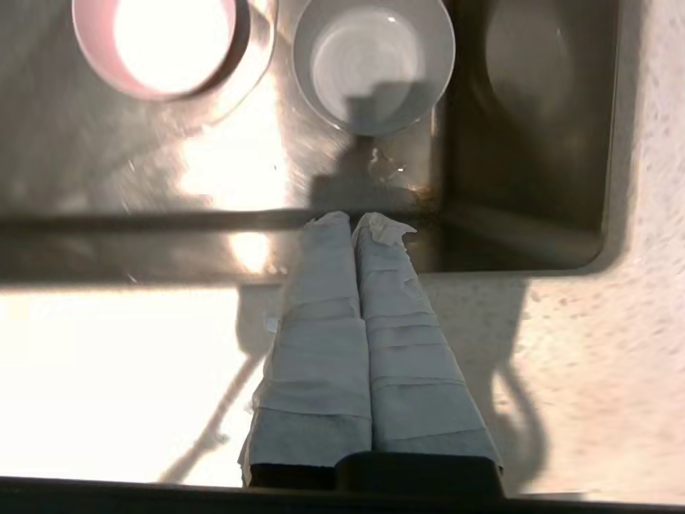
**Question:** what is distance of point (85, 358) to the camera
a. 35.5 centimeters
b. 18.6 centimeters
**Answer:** b.

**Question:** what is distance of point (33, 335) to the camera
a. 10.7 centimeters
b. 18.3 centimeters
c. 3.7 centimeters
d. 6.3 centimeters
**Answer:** b.

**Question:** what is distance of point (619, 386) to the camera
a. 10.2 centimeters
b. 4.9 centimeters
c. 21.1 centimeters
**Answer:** c.

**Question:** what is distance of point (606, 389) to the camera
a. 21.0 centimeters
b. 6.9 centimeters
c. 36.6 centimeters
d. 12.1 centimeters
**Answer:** a.

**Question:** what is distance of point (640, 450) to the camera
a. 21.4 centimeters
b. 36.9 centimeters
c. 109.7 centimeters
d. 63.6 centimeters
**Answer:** a.

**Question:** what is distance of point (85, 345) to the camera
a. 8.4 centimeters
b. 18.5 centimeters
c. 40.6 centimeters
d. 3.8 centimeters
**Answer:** b.

